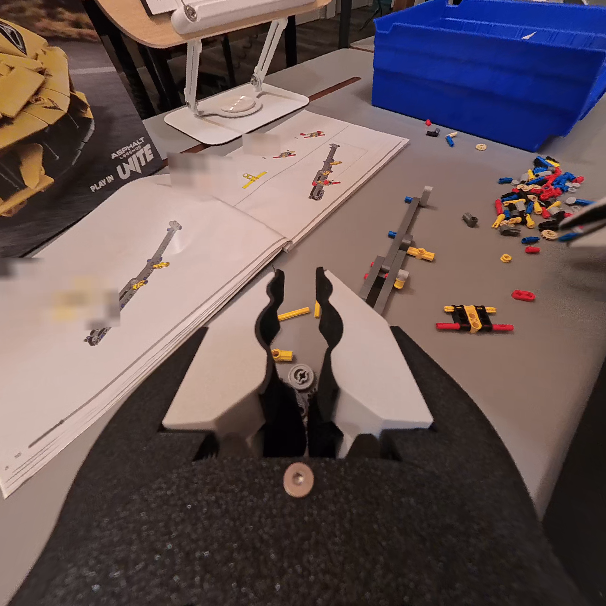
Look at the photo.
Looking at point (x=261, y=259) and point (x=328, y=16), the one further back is point (x=328, y=16).
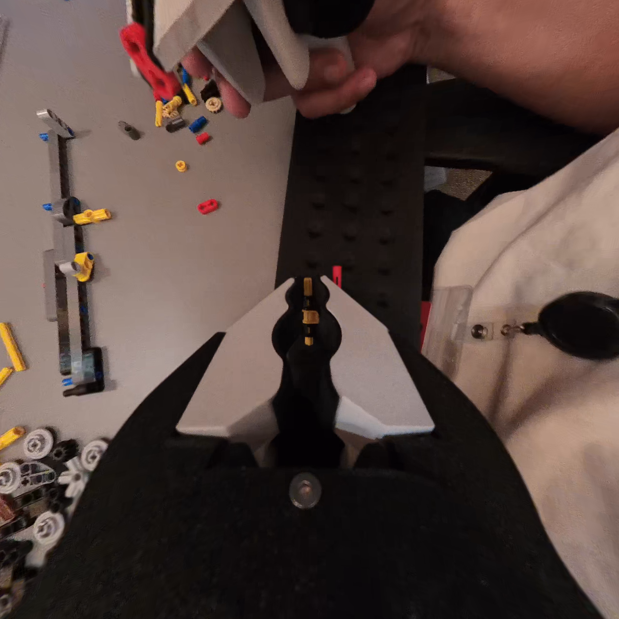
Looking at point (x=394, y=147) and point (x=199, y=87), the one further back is point (x=199, y=87).
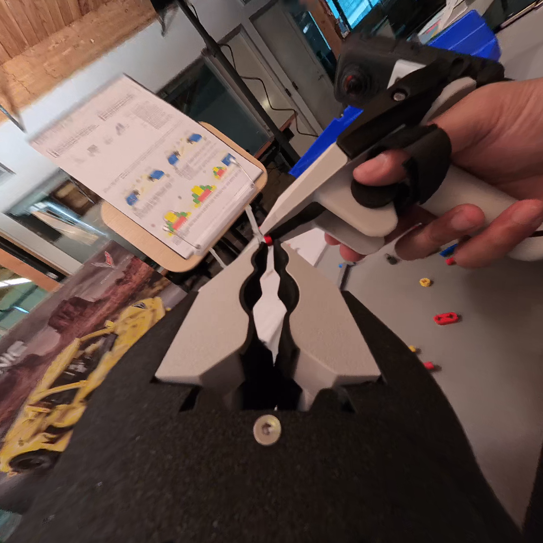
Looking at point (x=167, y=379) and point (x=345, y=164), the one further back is point (x=345, y=164).
